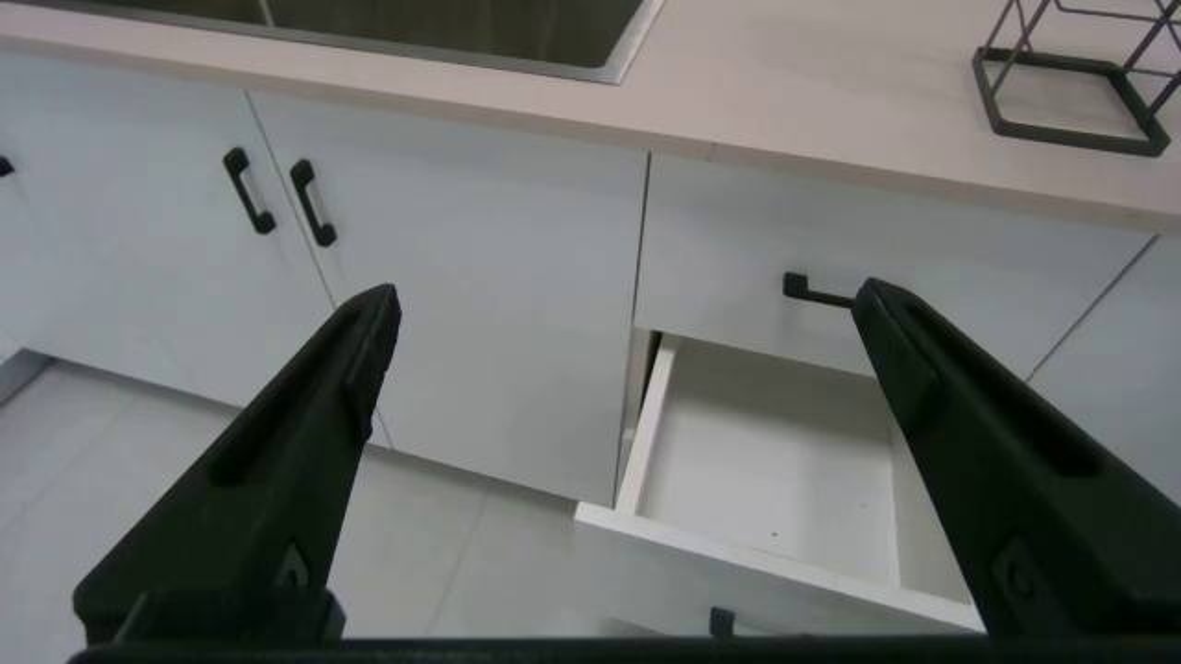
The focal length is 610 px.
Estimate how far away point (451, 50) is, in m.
0.561
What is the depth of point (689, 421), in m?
0.770
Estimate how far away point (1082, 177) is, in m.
0.441
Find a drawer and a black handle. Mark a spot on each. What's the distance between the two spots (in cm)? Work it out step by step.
Drawer: at (1010, 270), depth ≈ 48.8 cm
Black handle: at (235, 159), depth ≈ 61.1 cm
Gap across the image ≈ 71.4 cm
Depth gap = 61.1 - 48.8 = 12.3 cm
Distance = sqrt(gap across the image^2 + depth gap^2) = sqrt(71.4^2 + 12.3^2) = 72.5 cm
